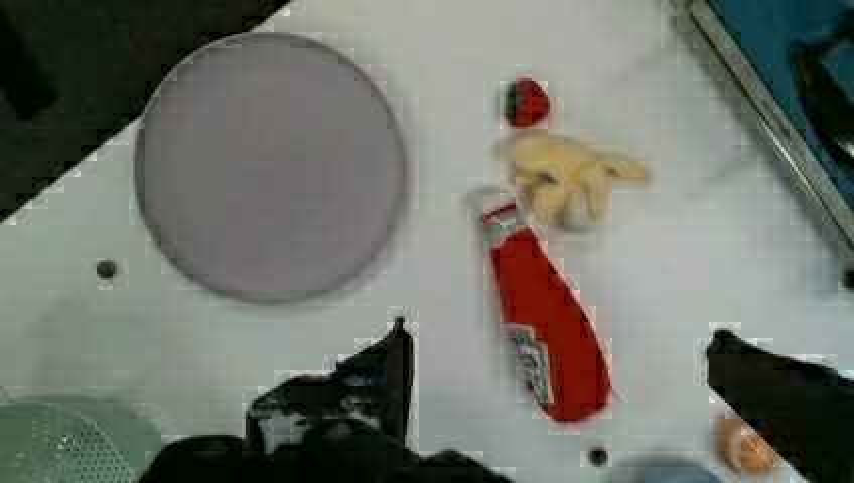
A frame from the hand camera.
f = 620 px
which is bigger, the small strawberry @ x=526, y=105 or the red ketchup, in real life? The red ketchup
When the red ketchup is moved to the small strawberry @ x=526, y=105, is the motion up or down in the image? Up
